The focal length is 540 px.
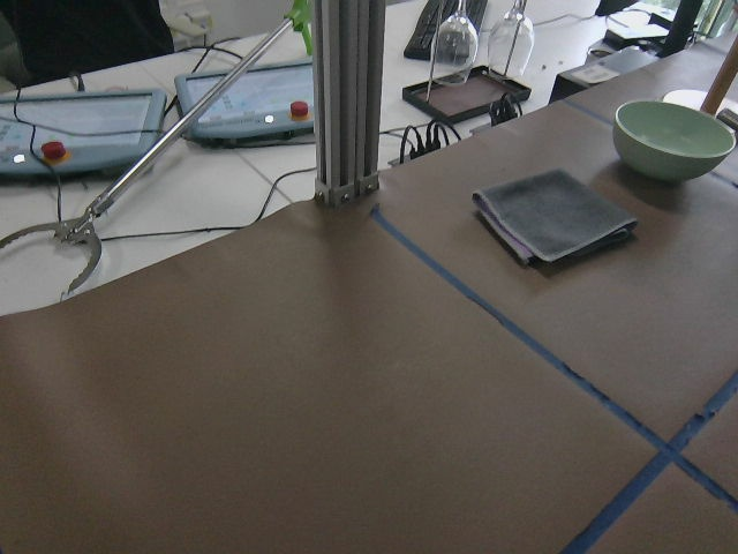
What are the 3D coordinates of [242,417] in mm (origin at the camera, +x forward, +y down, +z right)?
(395, 101, -93)

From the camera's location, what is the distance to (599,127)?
28.89 inches

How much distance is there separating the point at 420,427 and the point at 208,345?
0.184 meters

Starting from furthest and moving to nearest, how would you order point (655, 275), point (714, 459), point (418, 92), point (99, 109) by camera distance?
point (418, 92) > point (99, 109) > point (655, 275) > point (714, 459)

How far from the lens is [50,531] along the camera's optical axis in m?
0.332

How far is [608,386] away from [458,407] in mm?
126

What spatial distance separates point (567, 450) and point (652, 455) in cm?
6.1

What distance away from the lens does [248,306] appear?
47.2 cm

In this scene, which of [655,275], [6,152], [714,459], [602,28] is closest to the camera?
[714,459]

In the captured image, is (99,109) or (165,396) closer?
(165,396)

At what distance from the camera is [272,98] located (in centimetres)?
91.7

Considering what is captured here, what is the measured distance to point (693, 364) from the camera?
0.450m

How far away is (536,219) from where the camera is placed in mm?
560

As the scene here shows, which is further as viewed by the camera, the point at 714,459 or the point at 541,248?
the point at 541,248

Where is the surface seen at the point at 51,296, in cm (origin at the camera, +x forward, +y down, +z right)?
(60.1, 1.8, -35.7)

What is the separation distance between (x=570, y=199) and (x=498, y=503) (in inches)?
13.99

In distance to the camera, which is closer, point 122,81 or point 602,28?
point 122,81

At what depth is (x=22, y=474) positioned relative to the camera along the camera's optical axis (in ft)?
1.168

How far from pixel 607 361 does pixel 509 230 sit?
0.541 ft

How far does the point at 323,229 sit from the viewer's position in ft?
1.808

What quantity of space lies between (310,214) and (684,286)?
1.235ft

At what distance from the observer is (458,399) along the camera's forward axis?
1.359 feet

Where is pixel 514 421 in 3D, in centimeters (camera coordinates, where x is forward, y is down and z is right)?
(40.3, 10.6, 10.9)
